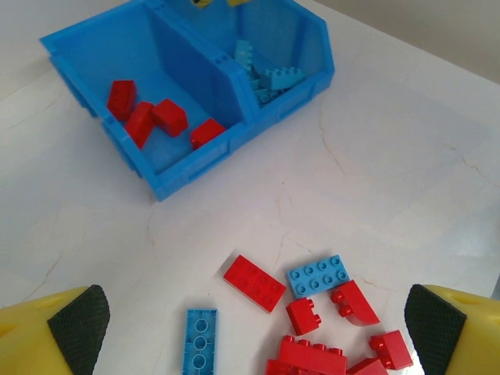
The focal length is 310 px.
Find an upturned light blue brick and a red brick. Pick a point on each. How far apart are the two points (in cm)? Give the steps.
Upturned light blue brick: pixel (201, 341), depth: about 30.6 cm
Red brick: pixel (255, 282), depth: about 33.2 cm
Gap across the image: about 7.5 cm
Depth gap = 33.2 - 30.6 = 2.6 cm
Total distance = sqrt(gap across the image^2 + depth gap^2) = sqrt(7.5^2 + 2.6^2) = 7.9 cm
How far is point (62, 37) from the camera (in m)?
0.380
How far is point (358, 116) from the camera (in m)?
0.472
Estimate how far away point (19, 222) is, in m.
0.379
